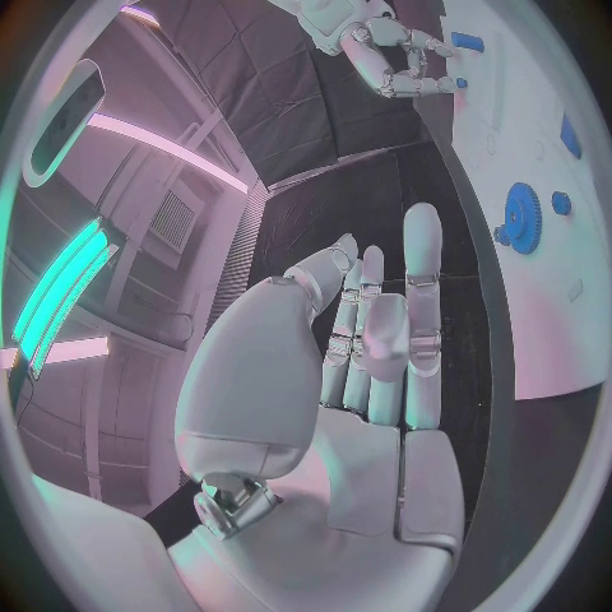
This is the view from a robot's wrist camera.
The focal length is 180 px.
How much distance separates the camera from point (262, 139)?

about 1.01 metres

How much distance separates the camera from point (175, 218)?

about 1.47 metres

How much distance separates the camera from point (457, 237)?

about 0.57 metres

